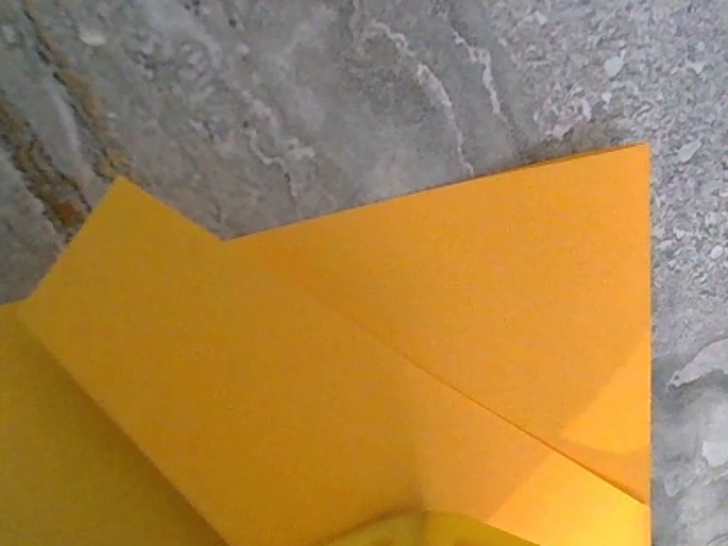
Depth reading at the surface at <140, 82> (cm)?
6.6 centimeters.
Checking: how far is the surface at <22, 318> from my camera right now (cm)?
6.3 centimeters.
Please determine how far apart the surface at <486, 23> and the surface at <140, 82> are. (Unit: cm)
4.2 centimeters.
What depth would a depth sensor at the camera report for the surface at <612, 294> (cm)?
10.2 centimeters.
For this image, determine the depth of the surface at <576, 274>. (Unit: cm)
9.7 centimeters.
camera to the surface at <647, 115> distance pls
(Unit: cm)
10.3 centimeters.
